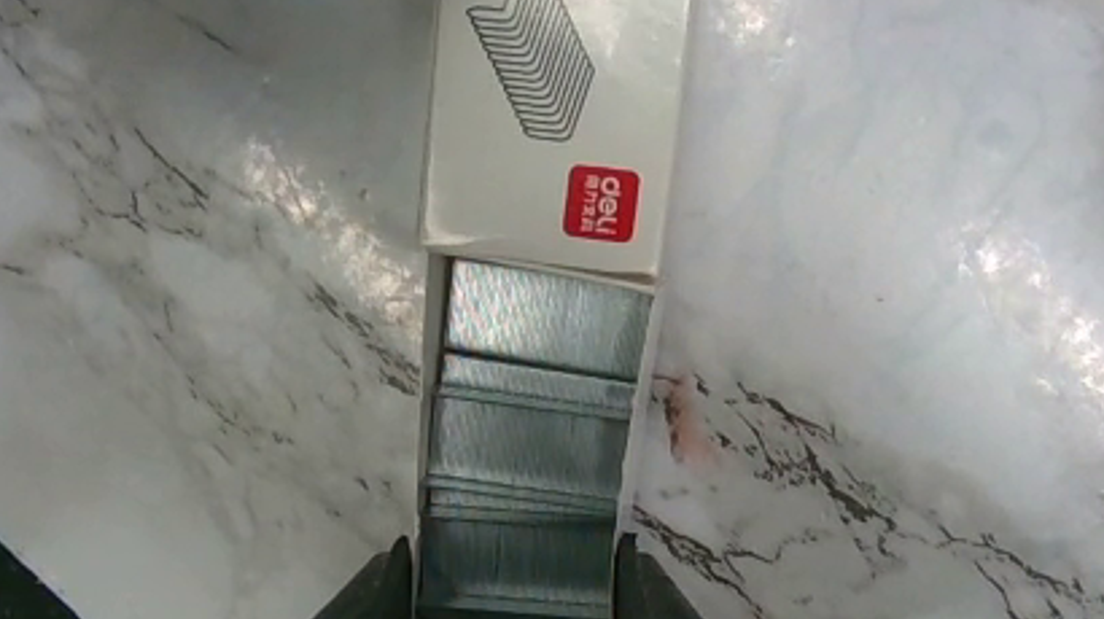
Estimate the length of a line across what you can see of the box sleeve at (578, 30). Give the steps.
Physical span ~ 2.9 cm
Opposite edges: (436, 15), (685, 43)
Span in pixels = sqrt((685 - 436)**2 + (43 - 15)**2) = 251 px
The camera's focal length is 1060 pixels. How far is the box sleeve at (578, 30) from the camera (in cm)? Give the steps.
Depth = focal length * physical span / span in pixels = 1060 * 2.9 / 251 = 12.2 cm
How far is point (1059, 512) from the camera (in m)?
0.14
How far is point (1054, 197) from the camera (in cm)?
13.5
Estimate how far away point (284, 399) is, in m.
0.15
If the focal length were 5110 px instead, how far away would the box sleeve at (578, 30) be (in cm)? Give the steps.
Depth = focal length * physical span / span in pixels = 5110 * 2.9 / 251 = 59.0 cm
